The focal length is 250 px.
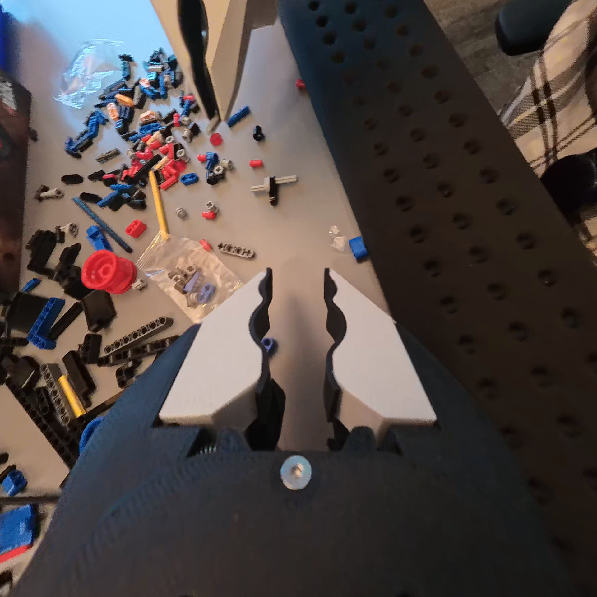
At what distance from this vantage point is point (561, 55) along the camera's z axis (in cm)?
15.2

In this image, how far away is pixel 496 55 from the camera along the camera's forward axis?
3.177 feet

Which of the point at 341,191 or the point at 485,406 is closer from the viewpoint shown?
the point at 485,406

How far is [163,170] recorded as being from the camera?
0.719ft

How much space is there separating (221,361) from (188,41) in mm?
161

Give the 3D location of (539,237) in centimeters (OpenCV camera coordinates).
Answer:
(12.5, -3.2, 13.1)

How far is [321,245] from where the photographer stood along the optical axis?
178 mm

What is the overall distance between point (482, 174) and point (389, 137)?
6.0 centimetres

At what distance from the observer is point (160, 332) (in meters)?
0.190

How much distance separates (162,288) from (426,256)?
186 millimetres

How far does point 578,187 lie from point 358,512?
0.191 metres

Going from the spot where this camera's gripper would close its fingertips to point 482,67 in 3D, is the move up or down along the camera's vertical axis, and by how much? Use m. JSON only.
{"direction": "up", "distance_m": 0.879}

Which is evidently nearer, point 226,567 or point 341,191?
point 226,567

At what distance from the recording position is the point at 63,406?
18.5cm

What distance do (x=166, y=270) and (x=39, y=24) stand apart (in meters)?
0.437

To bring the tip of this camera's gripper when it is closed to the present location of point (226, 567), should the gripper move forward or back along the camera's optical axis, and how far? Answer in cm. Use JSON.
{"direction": "back", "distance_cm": 11.3}

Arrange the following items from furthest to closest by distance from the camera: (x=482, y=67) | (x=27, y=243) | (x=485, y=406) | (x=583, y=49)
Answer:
(x=482, y=67)
(x=27, y=243)
(x=583, y=49)
(x=485, y=406)

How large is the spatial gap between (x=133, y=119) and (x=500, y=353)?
358mm

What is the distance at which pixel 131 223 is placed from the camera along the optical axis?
0.724 feet

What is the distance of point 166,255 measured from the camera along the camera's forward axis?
19.9 centimetres

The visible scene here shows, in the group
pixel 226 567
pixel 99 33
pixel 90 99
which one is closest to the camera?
pixel 226 567

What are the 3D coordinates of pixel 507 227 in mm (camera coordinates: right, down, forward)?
(113, -38, 135)

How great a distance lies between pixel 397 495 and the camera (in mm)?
46

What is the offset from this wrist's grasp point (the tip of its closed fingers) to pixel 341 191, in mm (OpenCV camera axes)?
(32, -63, 32)

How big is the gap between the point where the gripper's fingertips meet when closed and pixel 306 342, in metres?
0.047

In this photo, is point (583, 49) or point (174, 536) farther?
point (583, 49)

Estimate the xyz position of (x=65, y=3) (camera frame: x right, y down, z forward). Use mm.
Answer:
(-306, -387, 329)
